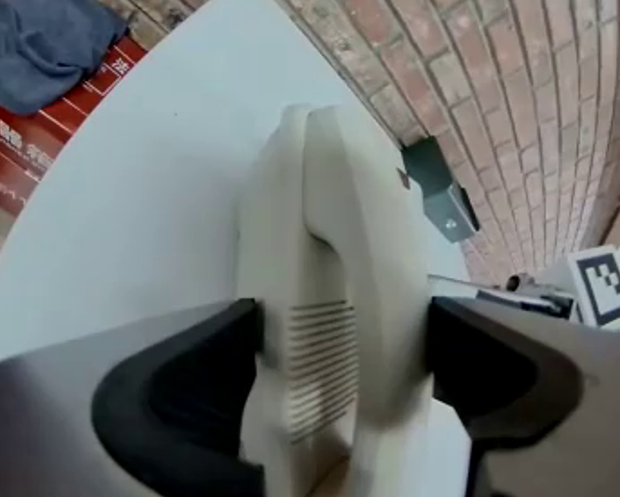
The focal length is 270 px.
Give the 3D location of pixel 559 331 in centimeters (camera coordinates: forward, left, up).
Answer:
(5.2, -5.8, -2.4)

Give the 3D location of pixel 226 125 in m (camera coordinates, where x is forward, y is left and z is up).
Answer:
(0.178, 0.061, 0.084)

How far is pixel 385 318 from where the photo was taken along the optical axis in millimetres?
77

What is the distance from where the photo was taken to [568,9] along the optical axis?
0.215 m

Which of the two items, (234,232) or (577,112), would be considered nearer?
(234,232)

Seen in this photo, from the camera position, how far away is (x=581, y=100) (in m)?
0.373

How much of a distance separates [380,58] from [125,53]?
410 millimetres

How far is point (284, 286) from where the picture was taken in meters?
0.091

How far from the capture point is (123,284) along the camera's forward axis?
4.36 inches

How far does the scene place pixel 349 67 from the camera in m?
0.373

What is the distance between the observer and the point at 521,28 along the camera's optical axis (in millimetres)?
268

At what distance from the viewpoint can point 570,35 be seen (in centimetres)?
25.4

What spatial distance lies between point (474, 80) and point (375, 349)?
1.704ft

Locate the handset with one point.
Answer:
(324, 281)

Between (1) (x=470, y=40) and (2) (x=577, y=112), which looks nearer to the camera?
(1) (x=470, y=40)

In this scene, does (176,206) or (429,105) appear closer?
(176,206)

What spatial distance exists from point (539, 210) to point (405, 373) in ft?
3.544

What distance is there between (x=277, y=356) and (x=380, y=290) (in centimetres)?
4.0
